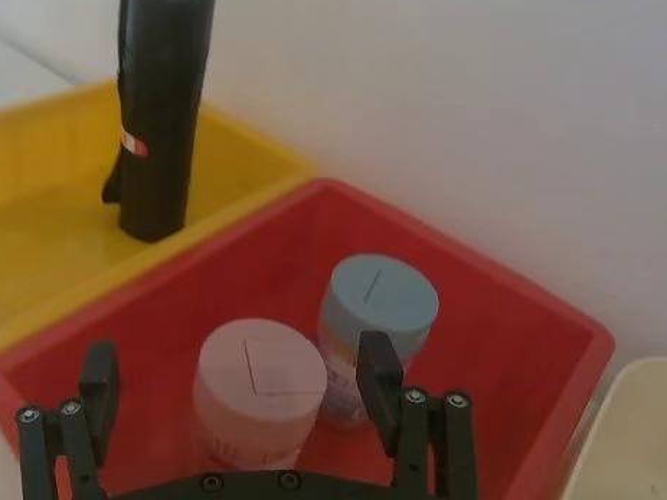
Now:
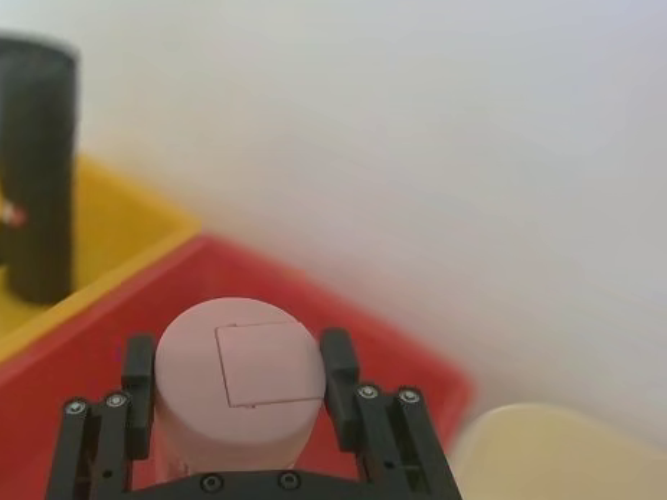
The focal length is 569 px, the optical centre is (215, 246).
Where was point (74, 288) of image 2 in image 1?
[182, 226]
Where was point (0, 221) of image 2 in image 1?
[122, 154]
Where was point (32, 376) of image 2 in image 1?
[162, 294]
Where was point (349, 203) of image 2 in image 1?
[476, 150]
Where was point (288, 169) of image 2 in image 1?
[412, 114]
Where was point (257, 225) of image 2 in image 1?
[371, 174]
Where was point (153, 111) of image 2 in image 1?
[269, 56]
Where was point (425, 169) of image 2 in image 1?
[570, 112]
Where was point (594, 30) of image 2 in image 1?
out of view
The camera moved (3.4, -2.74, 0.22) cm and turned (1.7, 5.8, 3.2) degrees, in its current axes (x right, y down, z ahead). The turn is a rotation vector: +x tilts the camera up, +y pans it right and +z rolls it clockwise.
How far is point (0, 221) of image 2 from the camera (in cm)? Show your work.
Match in image 1: (122, 154)
Lens distortion: small
Without the rotation = (122, 154) rotated by (-1.7, -5.8, -3.2) degrees = (58, 176)
Disparity in x = 58 - 0 = 58 px
Pixels from centre = 58 - 215 = -157 px
Depth = (focal length * move right - pixels from centre * move ahead) / disparity = (569 * 3.4 - (-157) * 0.22) / 58 = (1934.6 - (-34.54)) / 58 = 1969.14 / 58 = 34.0 cm
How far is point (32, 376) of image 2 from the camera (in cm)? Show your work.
Match in image 1: (162, 294)
Lens distortion: small
Without the rotation = (162, 294) rotated by (-1.7, -5.8, -3.2) degrees = (106, 316)
Disparity in x = 106 - 32 = 74 px
Pixels from centre = 106 - 215 = -109 px
Depth = (focal length * move right - pixels from centre * move ahead) / disparity = (569 * 3.4 - (-109) * 0.22) / 74 = (1934.6 - (-23.98)) / 74 = 1958.58 / 74 = 26.5 cm
